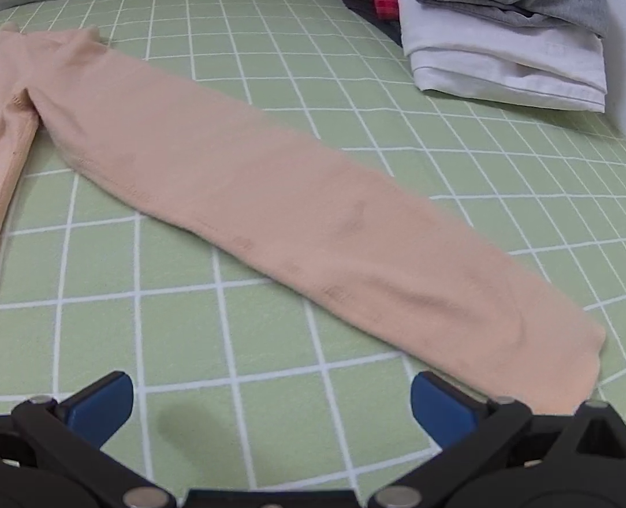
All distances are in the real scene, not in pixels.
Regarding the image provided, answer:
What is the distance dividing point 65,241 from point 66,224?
1.2 cm

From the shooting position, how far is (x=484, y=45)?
333 mm

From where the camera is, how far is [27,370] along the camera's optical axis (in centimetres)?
15.2

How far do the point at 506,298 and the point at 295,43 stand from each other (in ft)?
0.973

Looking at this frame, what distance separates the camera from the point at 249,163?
9.93 inches

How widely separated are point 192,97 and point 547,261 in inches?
10.51

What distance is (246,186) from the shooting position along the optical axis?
0.239 m

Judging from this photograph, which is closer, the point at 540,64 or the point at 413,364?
the point at 413,364

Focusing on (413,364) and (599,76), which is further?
(599,76)

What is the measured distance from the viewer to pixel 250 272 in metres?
0.206

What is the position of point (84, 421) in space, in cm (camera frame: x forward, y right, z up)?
(8.8, -5.5, -4.1)

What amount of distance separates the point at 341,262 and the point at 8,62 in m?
0.347

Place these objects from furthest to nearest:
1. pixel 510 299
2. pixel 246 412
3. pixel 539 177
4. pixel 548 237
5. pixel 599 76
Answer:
pixel 599 76
pixel 539 177
pixel 548 237
pixel 510 299
pixel 246 412

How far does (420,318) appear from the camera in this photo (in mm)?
200

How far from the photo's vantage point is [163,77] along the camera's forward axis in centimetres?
30.2

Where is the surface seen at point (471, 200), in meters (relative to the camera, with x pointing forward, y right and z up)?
(0.270, 0.105, 0.036)

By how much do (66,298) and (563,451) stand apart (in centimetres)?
19.9

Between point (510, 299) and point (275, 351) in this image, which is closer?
point (275, 351)

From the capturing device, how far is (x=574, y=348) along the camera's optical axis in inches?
8.09

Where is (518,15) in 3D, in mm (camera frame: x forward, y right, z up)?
(336, 202, 230)

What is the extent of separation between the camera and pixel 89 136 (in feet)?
0.807

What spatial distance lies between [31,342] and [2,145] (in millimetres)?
160

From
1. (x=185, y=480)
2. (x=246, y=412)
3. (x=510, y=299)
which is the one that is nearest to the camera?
(x=185, y=480)
